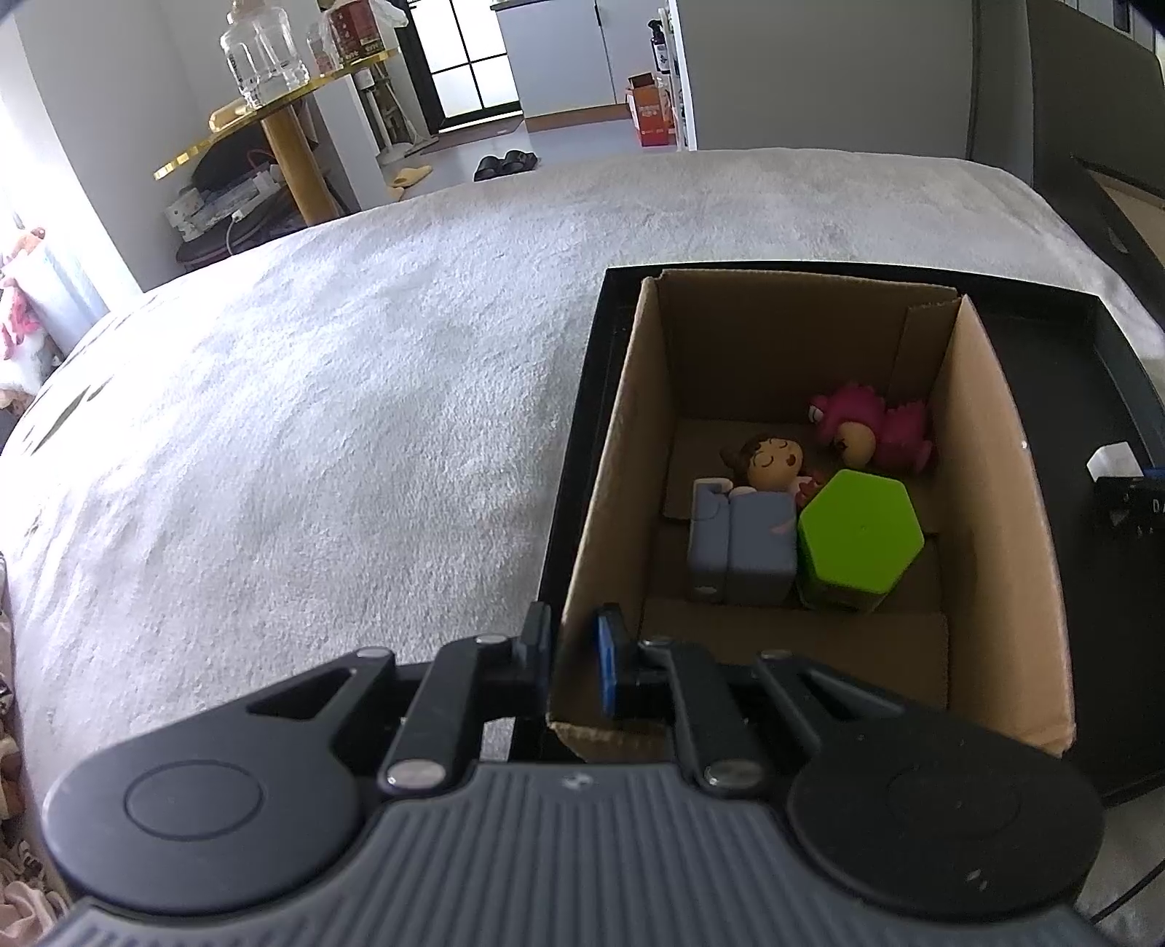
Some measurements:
Suppose the green hexagon block near (859, 530) gets bumped leftward in the photo. Does that move it toward the centre?
yes
If the robot shifts sideways to the camera's left, does it go toward or away from the grey block near (762, 544)?
away from
